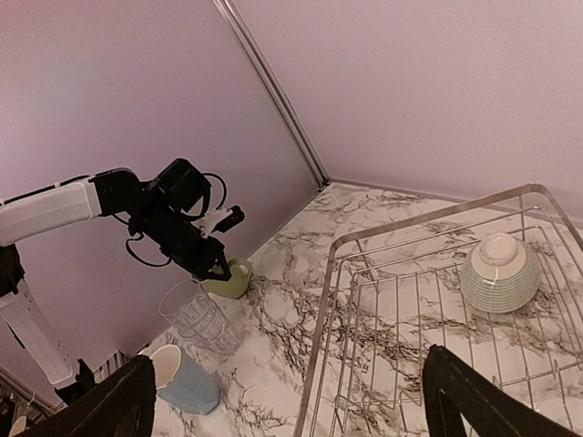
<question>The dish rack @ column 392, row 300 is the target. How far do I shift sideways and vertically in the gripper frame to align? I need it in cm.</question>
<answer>right: 16.2 cm, down: 21.8 cm</answer>
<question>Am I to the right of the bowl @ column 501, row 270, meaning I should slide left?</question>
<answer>nope</answer>
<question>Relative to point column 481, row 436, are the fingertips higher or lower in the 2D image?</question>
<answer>higher</answer>
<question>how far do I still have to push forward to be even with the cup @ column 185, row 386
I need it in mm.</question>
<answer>176 mm</answer>
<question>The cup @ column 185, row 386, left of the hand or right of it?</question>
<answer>left</answer>
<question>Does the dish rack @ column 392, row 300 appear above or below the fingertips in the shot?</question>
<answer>above</answer>
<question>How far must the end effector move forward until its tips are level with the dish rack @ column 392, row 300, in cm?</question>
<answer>27.7 cm</answer>
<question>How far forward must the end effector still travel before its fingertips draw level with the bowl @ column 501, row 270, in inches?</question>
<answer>6.9 in</answer>
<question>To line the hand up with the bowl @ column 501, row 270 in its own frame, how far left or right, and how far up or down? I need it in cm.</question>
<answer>right: 24.8 cm, down: 9.8 cm</answer>
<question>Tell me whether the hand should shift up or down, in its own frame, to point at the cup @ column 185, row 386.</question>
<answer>down</answer>
